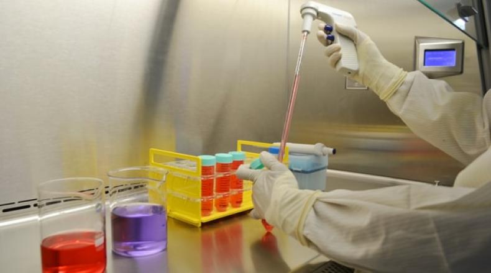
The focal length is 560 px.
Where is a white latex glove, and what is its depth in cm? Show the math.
Location: (367, 61)
Opposite edges: (319, 24), (398, 88)
Apparent size = sqrt((398 - 319)**2 + (88 - 24)**2) = 102 px
Actual size ~ 19.9 cm
Distance = focal length * actual size / apparent size = 560 * 19.9 / 102 = 109.3 cm
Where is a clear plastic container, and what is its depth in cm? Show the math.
Location: (309, 170)
Opposite edges: (291, 153), (325, 186)
Apparent size = sqrt((325 - 291)**2 + (186 - 153)**2) = 47 px
Actual size ~ 9.7 cm
Distance = focal length * actual size / apparent size = 560 * 9.7 / 47 = 115.6 cm
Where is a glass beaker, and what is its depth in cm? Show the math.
Location: (138, 211)
Opposite edges: (137, 167), (139, 255)
Apparent size = sqrt((139 - 137)**2 + (255 - 167)**2) = 88 px
Actual size ~ 14.1 cm
Distance = focal length * actual size / apparent size = 560 * 14.1 / 88 = 89.7 cm
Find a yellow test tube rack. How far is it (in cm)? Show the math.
Location: (192, 183)
Opposite edges: (150, 197), (286, 160)
Apparent size = sqrt((286 - 150)**2 + (197 - 160)**2) = 141 px
Actual size ~ 25.9 cm
Distance = focal length * actual size / apparent size = 560 * 25.9 / 141 = 102.9 cm
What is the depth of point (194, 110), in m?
1.221
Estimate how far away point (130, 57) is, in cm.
108.5
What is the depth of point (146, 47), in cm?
111.0
